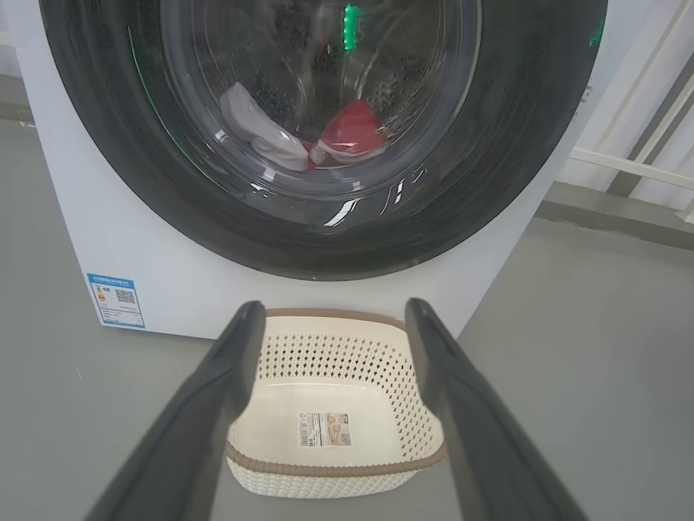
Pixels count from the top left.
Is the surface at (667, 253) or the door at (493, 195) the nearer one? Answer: door at (493, 195)
